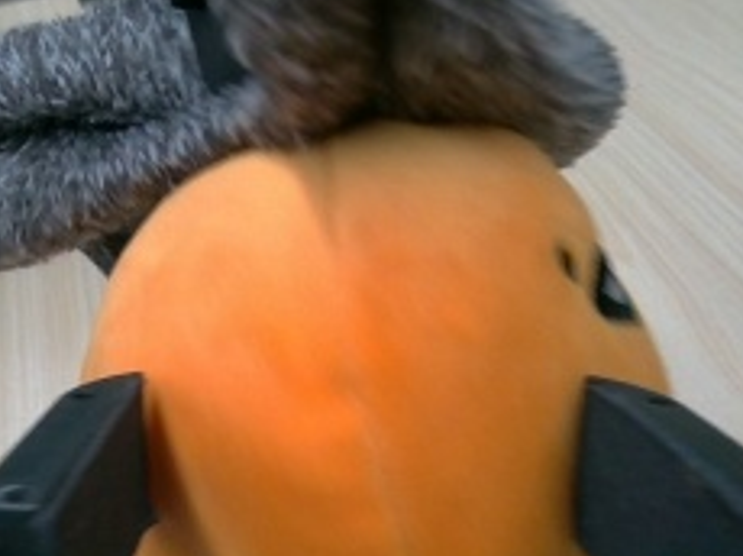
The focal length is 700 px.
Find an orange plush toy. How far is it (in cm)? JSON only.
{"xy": [369, 315], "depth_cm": 8.3}
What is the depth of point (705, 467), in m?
0.069
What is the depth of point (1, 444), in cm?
24.1
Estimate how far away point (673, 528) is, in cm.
7.3
